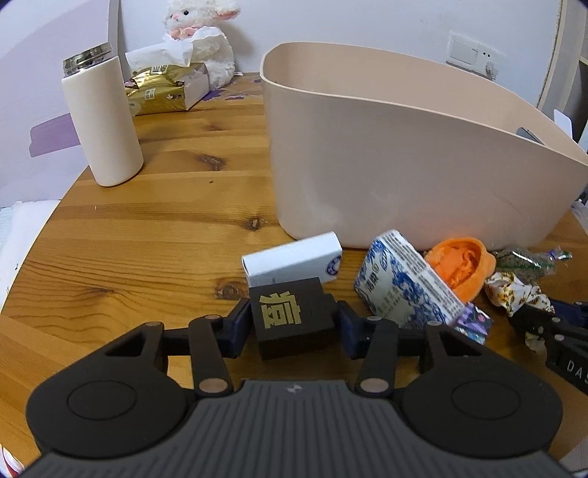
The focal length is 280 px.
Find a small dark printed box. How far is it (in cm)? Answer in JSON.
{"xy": [293, 314], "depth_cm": 12.8}
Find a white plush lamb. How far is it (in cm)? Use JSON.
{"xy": [186, 17], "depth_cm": 34.6}
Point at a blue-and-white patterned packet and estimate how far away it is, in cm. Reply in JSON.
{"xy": [401, 289], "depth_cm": 13.7}
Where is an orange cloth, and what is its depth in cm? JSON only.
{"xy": [462, 261], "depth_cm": 16.0}
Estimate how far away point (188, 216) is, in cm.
22.0
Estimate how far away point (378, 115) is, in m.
0.110
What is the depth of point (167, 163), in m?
0.275
